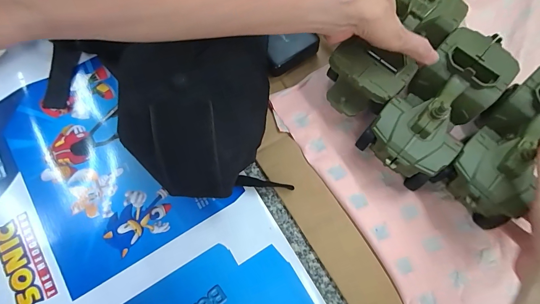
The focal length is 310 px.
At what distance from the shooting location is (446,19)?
0.34 meters

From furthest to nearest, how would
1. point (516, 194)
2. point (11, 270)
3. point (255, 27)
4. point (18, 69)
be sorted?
point (18, 69)
point (11, 270)
point (516, 194)
point (255, 27)

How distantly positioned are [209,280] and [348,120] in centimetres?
23.7

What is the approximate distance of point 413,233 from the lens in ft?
1.09

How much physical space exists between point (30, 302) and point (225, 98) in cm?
28.6

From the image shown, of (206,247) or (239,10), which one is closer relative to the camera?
(239,10)

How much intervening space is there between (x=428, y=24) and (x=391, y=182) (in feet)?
0.58

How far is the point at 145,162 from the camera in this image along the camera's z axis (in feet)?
0.99

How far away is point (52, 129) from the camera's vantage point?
1.214 ft

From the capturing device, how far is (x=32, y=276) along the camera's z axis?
321 millimetres

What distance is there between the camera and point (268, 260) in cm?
33.3

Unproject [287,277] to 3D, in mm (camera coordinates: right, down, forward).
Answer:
(19, 131, 326)

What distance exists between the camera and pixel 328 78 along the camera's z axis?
1.294ft

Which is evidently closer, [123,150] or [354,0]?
[354,0]

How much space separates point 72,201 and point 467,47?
463mm

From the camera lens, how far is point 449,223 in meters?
0.34

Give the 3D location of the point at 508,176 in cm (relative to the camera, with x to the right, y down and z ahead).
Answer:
(21.7, 2.3, 28.5)

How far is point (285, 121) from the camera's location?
37.2cm

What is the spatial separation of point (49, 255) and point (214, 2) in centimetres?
31.1

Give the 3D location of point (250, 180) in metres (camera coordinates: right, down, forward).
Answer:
(-0.022, 0.032, 0.346)

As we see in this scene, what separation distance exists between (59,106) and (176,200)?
18.9 cm

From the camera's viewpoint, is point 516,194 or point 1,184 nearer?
point 516,194

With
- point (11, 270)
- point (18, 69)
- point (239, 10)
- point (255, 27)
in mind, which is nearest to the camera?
point (239, 10)
